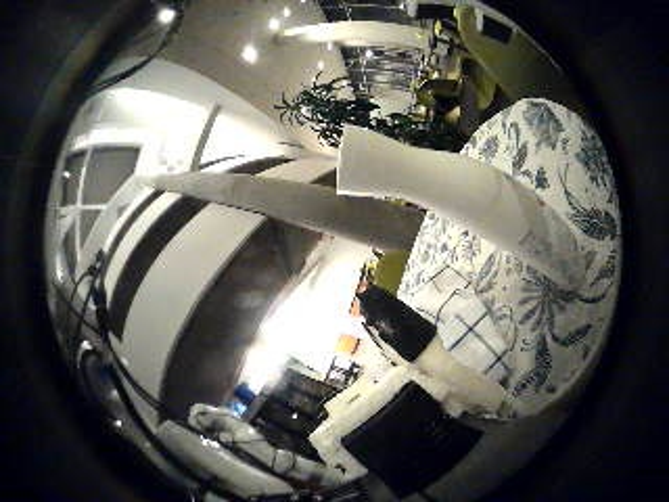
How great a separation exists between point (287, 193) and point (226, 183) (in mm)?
1242

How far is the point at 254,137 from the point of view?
4286 mm

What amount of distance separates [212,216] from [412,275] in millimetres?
2830

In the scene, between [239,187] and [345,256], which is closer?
[239,187]

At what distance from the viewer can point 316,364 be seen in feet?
12.313

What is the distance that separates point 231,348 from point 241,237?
1836 mm

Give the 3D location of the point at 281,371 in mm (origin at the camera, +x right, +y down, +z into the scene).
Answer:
(-1201, 2890, 3010)

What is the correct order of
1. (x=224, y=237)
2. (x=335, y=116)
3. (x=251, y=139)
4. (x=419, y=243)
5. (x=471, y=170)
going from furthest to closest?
(x=251, y=139) > (x=224, y=237) > (x=335, y=116) > (x=419, y=243) > (x=471, y=170)

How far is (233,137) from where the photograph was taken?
11.874 feet

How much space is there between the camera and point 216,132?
120.53 inches

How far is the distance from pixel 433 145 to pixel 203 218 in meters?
3.275

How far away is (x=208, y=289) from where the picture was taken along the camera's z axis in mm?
1467

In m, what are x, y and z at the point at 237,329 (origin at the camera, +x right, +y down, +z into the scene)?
(-1.519, 1.312, 2.123)

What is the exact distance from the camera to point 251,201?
2.164m

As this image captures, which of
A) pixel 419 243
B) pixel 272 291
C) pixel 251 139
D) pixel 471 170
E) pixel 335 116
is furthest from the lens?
pixel 251 139

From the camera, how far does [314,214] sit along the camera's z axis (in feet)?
6.483

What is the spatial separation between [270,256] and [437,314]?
2601 millimetres

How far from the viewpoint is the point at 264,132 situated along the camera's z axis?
13.644ft

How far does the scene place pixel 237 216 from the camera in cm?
220.1

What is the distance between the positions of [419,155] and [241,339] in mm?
3198

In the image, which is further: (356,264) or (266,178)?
(356,264)

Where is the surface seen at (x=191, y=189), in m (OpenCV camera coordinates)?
(-2.888, -1.180, 2.441)
